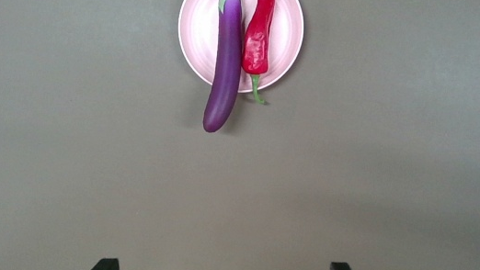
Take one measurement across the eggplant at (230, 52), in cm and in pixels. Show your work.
Physical size ≈ 3.8 cm
Endpoints: (217, 50), (241, 54)
Size in the image = sqrt((241 - 217)^2 + (54 - 50)^2) = 24 px
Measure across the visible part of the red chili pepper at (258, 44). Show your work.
Physical size ≈ 3.6 cm
Endpoints: (243, 43), (267, 46)
Size in the image = sqrt((267 - 243)^2 + (46 - 43)^2) = 24 px
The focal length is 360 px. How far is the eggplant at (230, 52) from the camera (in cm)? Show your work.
Depth = focal length * physical size / size in the image = 360 * 3.8 / 24 = 57.0 cm
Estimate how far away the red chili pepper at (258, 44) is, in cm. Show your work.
Depth = focal length * physical size / size in the image = 360 * 3.6 / 24 = 54.0 cm
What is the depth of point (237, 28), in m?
0.54
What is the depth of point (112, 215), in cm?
66.1
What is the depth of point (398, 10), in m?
0.56
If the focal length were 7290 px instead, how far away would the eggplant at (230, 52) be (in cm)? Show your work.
Depth = focal length * physical size / size in the image = 7290 * 3.8 / 24 = 1154.2 cm
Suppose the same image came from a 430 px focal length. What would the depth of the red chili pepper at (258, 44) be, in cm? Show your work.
Depth = focal length * physical size / size in the image = 430 * 3.6 / 24 = 64.5 cm
